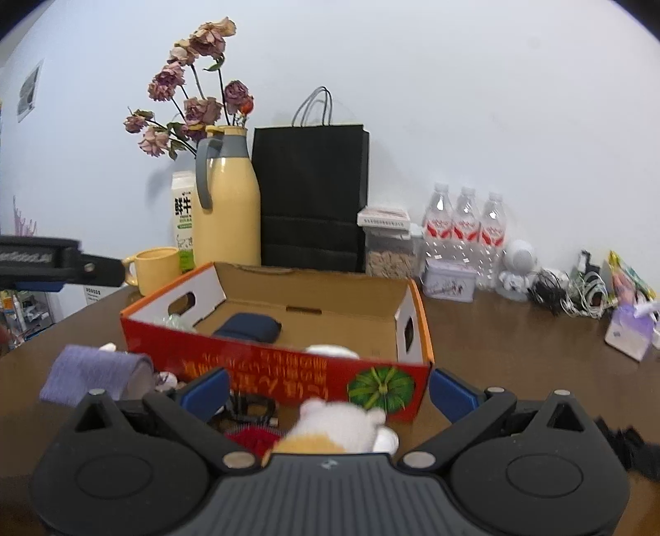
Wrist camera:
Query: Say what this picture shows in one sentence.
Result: A robot gripper's view of a cluttered brown tabletop against a pale wall, with assorted household items on it.
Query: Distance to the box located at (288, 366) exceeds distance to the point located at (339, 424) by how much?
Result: 67 millimeters.
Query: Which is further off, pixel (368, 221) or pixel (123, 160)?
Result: Pixel (123, 160).
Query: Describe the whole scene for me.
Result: A dark gripper fills the bottom of the frame, facing a brown table with an open red and orange cardboard box on it. Behind the box are a yellow jug holding dried-looking flowers, a black bag and three clear bottles. A purple rolled cloth is on the left, and cables and small items are on the right.
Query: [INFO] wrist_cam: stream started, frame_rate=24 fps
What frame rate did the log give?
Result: 24 fps
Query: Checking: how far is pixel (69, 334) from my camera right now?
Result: 358 millimeters.
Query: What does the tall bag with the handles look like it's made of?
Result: It looks like black paper.
